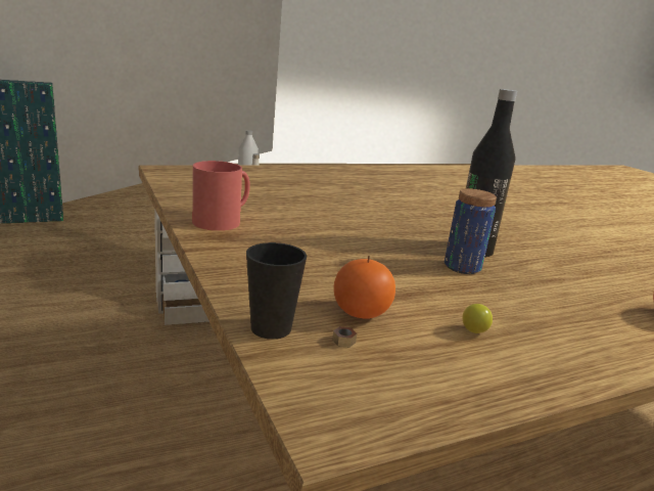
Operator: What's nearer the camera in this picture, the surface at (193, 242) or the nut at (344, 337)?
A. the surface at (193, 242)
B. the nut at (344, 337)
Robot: B
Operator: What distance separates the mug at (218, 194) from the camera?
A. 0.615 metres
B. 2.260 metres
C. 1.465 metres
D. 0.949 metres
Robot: D
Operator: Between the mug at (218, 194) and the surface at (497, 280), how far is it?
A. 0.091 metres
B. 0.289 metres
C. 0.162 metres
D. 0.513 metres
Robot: D
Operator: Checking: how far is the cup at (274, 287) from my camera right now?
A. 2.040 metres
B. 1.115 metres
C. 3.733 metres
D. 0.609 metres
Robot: D
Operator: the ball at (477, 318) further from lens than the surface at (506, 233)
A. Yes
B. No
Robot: B
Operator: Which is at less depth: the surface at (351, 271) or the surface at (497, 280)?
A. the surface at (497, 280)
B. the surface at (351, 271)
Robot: B
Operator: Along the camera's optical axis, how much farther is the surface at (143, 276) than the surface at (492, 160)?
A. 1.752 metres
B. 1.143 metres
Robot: A
